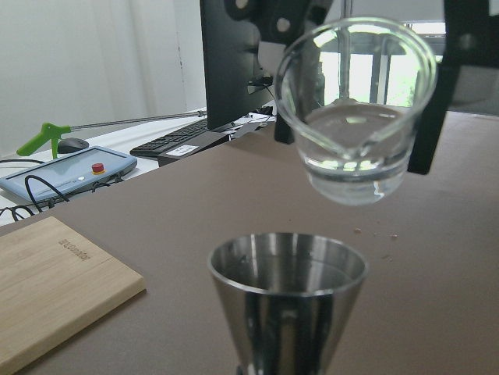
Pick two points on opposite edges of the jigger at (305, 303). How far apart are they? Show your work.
Actual size ≈ 3.6 cm
Endpoints: (221, 303), (353, 303)
Size in the image = 353 − 221 = 132 px
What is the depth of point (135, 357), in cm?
33.3
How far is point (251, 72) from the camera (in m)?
1.01
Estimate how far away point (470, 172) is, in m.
0.67
